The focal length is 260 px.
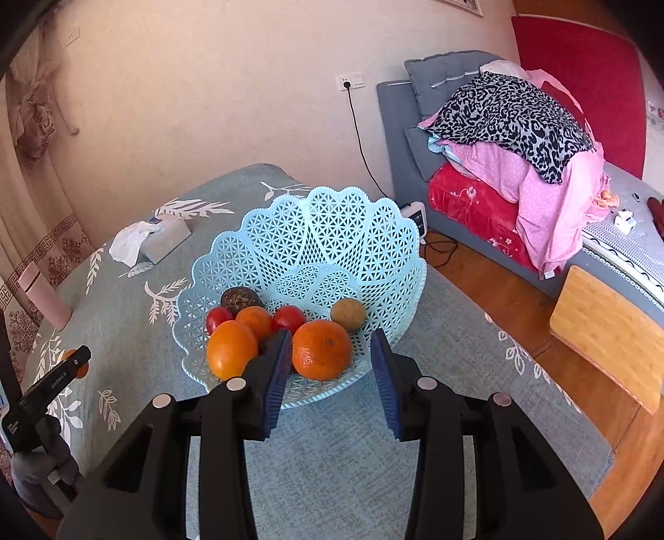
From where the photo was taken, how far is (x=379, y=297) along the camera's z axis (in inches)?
8.06

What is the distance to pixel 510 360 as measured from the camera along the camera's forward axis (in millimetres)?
152

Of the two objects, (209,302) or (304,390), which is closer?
(304,390)

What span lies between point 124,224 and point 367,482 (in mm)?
1314

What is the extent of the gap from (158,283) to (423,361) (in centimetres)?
36.5

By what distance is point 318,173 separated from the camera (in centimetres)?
131.5

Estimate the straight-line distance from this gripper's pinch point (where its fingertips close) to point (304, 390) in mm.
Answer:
35

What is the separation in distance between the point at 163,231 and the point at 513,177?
1.198m

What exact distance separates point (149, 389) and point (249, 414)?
22.2 cm

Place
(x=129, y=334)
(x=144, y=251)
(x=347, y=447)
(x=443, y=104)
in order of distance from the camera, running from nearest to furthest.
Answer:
(x=347, y=447) → (x=129, y=334) → (x=144, y=251) → (x=443, y=104)

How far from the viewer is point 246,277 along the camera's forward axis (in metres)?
0.265

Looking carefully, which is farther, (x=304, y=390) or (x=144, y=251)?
(x=144, y=251)

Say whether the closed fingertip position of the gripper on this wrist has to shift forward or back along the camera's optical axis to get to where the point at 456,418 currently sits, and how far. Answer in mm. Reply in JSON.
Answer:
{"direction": "back", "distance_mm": 71}

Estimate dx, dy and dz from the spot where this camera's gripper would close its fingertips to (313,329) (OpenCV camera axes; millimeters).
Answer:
(-11, -2, 21)

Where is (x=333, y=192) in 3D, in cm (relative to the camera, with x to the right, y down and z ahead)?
(0.5, -8.2, 25.3)

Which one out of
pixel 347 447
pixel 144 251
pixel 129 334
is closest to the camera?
pixel 347 447

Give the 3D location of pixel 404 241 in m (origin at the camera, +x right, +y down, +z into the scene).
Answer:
(0.060, -0.024, 0.195)

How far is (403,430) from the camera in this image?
0.206ft

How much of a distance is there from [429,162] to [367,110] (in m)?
0.462

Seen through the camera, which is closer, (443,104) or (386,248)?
(386,248)

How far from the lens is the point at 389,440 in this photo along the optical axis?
0.128m

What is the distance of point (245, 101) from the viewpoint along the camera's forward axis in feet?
3.070

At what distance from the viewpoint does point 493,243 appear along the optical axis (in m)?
1.054

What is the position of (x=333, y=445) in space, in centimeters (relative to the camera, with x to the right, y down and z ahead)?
(0.3, 11.1, 13.7)

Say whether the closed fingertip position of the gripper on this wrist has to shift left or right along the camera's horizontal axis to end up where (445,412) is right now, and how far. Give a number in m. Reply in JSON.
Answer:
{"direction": "right", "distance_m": 0.033}

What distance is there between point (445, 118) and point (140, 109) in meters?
1.494

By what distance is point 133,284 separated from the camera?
346 millimetres
